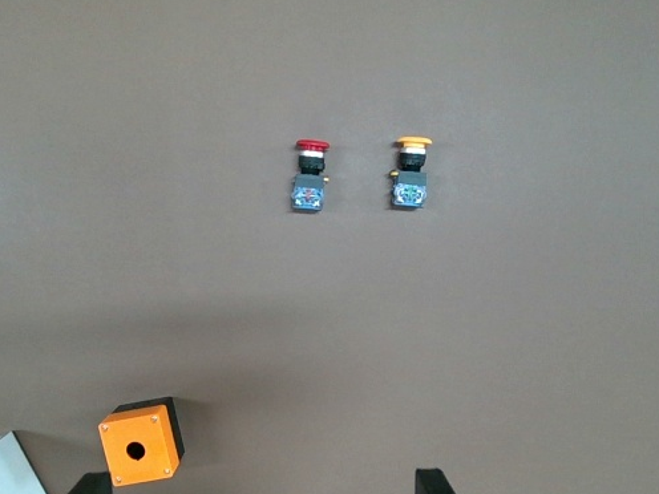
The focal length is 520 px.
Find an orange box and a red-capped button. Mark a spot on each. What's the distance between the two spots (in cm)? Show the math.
Orange box: pixel (140, 436), depth: about 58.3 cm
Red-capped button: pixel (311, 145), depth: about 57.1 cm
Offset across the image: about 38.0 cm
Depth offset = 58.3 - 57.1 = 1.2 cm
Total distance = sqrt(offset across the image^2 + depth offset^2) = sqrt(38.0^2 + 1.2^2) = 38.0 cm
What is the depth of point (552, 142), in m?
0.592
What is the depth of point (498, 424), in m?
0.640
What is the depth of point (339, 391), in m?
0.637
